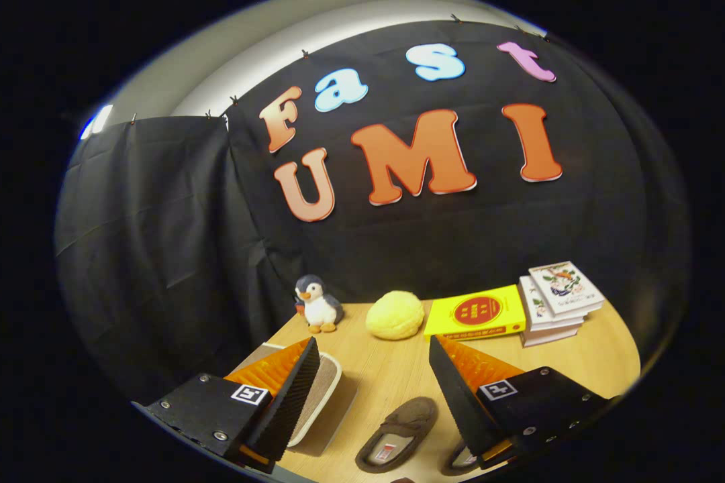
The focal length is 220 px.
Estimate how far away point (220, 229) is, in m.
0.882
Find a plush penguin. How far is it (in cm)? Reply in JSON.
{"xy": [323, 309], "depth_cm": 69.3}
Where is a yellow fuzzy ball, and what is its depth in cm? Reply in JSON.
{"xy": [395, 314], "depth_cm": 55.6}
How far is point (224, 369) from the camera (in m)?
0.677
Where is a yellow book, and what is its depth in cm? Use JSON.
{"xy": [485, 314], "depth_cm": 47.4}
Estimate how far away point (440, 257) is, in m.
0.742
